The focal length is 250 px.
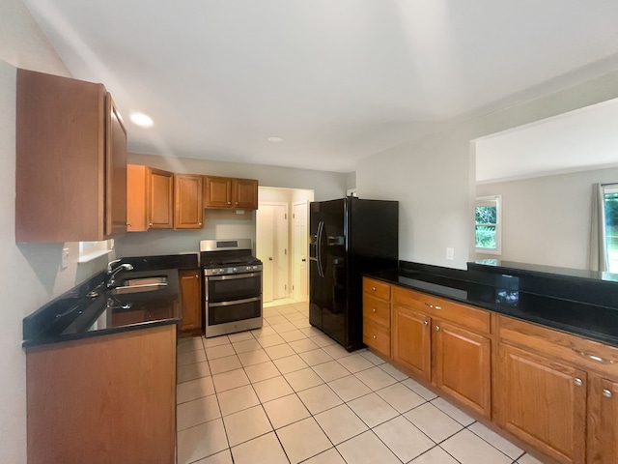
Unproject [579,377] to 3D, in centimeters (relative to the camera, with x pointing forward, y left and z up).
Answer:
(136, -145, -78)

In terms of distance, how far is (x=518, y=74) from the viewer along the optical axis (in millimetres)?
1682

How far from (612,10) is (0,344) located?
9.74ft

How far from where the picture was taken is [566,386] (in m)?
1.41

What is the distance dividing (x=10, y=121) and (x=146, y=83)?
96cm

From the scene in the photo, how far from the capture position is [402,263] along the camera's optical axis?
315cm

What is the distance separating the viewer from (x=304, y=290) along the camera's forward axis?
4875 mm

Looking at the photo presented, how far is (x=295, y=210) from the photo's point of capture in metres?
4.88

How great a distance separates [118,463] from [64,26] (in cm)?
224

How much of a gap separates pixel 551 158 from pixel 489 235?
2.46m

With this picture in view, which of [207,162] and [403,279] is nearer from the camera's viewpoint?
[403,279]

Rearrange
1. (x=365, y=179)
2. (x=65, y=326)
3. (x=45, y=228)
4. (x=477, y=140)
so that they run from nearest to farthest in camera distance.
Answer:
(x=45, y=228) → (x=65, y=326) → (x=477, y=140) → (x=365, y=179)

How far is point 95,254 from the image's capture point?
2186mm

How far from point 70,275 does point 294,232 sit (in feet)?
11.4

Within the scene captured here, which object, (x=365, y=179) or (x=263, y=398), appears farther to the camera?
(x=365, y=179)

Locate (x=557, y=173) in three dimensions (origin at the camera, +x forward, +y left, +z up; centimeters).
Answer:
(460, -451, 106)

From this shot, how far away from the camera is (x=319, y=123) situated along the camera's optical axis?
8.23 feet

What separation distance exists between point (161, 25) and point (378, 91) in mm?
1396

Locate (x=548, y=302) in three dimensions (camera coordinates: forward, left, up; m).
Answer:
(1.82, -1.72, -0.50)

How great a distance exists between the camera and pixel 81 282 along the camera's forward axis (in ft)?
6.23

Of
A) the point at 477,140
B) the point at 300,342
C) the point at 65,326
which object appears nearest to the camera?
the point at 65,326

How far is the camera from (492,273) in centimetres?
224

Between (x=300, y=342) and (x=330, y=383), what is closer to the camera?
(x=330, y=383)
